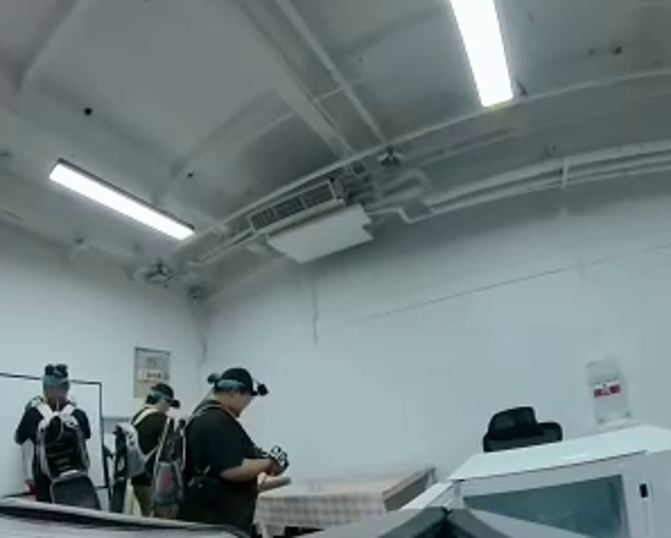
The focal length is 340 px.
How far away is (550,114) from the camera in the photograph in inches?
93.61

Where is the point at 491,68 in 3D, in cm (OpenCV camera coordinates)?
(74.4, -111.5, 164.4)

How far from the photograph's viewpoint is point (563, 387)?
6.594 feet

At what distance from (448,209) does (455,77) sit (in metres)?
1.054

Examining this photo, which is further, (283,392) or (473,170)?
(283,392)

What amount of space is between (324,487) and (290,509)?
10.48 inches

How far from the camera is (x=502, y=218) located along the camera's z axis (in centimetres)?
281.2

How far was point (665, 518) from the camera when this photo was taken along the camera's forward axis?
247mm

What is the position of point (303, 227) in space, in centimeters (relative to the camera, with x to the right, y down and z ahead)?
(-27.2, -35.7, 308.3)

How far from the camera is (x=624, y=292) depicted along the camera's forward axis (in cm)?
198.6

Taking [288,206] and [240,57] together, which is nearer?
[240,57]

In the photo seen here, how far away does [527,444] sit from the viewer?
144.1 centimetres

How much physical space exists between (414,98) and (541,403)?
2650 mm

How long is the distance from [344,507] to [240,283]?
3.184 meters

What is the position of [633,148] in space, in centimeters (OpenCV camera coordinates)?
(202.5, -102.0, 185.5)

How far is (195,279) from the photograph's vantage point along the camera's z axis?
4459mm

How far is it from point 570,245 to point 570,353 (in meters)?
0.928

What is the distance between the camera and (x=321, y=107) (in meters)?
2.607

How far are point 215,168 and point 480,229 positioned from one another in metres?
2.433

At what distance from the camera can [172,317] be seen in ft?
14.005
